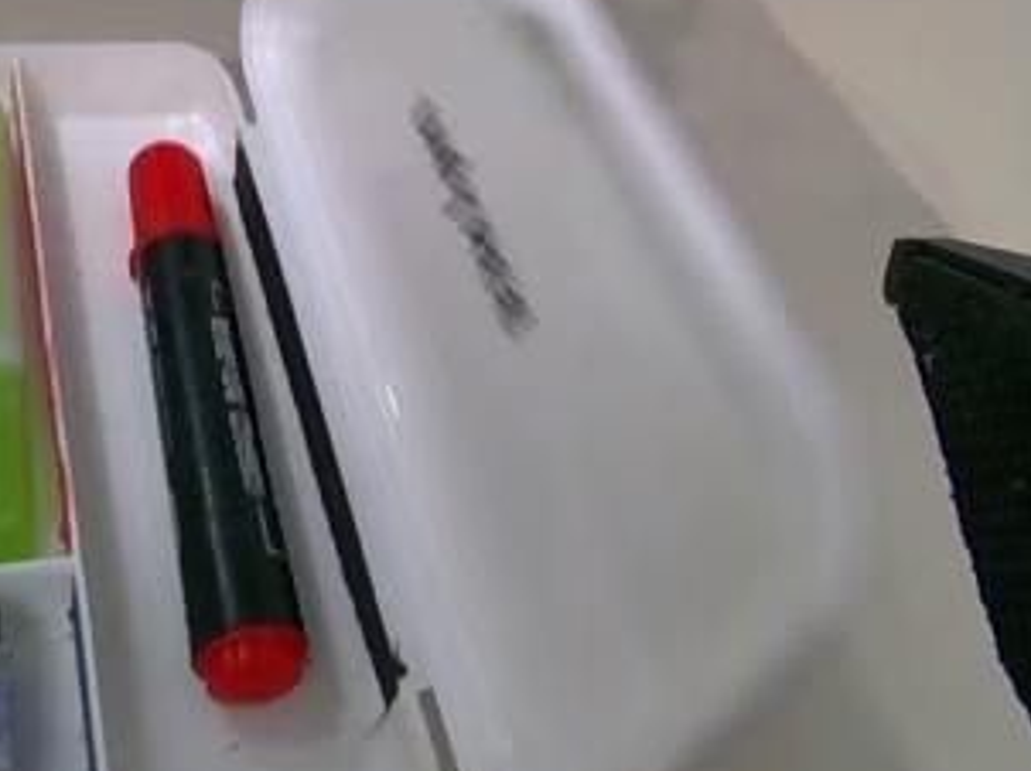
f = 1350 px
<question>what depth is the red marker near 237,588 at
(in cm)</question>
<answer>Approximately 21.0 centimetres</answer>
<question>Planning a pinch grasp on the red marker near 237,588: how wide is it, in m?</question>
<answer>Approximately 0.016 metres</answer>
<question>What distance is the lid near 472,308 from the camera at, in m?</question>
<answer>Approximately 0.218 metres</answer>
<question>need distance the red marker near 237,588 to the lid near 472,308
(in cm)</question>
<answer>Approximately 5.8 centimetres</answer>
